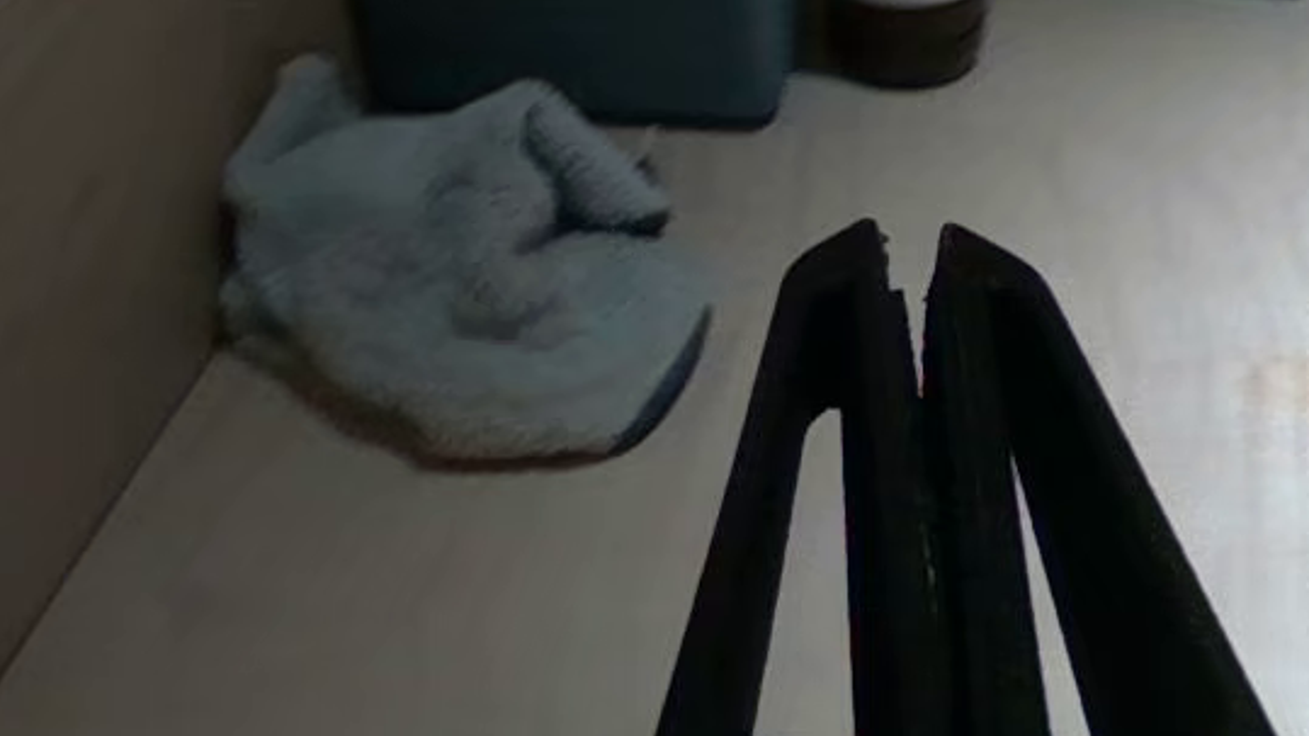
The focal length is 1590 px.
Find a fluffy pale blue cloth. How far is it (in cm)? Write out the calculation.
Location: (465, 287)
Edges: (233, 241), (706, 295)
Apparent span = sqrt((706 - 233)**2 + (295 - 241)**2) = 476 px
True span ~ 15.0 cm
Distance = focal length * true span / apparent span = 1590 * 15.0 / 476 = 50.1 cm
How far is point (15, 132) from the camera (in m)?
0.394
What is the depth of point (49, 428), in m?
0.419
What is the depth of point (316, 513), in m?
0.455
